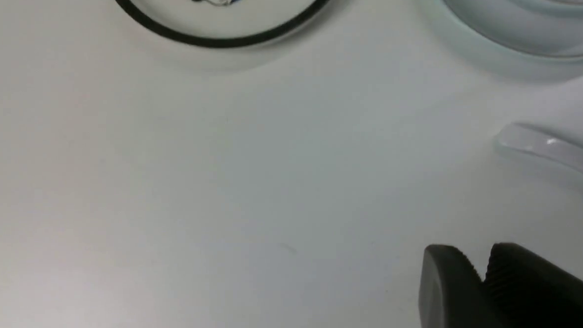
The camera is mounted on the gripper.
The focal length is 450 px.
[request] Give me the range from the camera to the spot at (130, 81).
[reply] approx. 0.328 m
[request] Work out how far the spot at (276, 216) is from the camera's viewpoint.
[reply] approx. 0.302 m
[request] How far does the spot at (3, 178) lie from the point of view of this shot?
[reply] approx. 0.316 m
[request] What's the distance to the spot at (48, 212) from the camera position?
[reply] approx. 0.310 m
